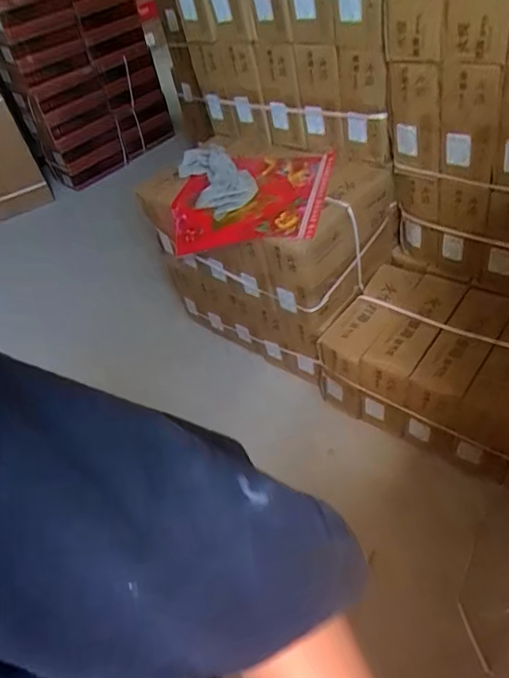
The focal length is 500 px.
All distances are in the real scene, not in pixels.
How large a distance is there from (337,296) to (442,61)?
0.602m

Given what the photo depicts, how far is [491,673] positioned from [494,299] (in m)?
0.899

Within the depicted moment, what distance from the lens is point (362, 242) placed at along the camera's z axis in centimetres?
140.8

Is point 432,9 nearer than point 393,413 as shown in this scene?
Yes

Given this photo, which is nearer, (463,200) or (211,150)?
(463,200)

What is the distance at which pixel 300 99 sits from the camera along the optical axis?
1.505 m

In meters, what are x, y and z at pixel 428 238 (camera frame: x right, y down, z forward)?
(0.506, -0.294, 1.447)

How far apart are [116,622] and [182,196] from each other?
4.558ft

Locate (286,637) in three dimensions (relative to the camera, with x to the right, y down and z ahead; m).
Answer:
(0.015, 0.139, 0.231)

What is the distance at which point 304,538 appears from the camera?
0.225 meters

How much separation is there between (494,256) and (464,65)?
1.649 feet

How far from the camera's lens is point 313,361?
1.550m

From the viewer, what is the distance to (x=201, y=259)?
1.503 meters

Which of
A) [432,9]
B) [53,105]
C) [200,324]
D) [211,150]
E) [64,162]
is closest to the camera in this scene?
[432,9]

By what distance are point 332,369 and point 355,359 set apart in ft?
0.423

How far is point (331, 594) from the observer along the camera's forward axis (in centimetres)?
23.4

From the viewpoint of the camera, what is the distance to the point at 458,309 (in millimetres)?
1437

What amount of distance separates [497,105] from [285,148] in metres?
0.602

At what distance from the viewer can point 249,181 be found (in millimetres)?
1358

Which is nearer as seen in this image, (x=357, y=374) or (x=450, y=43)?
(x=450, y=43)

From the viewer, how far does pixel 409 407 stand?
1320mm

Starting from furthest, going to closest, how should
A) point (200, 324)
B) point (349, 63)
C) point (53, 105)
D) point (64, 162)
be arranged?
point (64, 162) → point (53, 105) → point (200, 324) → point (349, 63)

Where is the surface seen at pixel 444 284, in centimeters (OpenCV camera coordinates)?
(55.6, -16.0, 145.5)
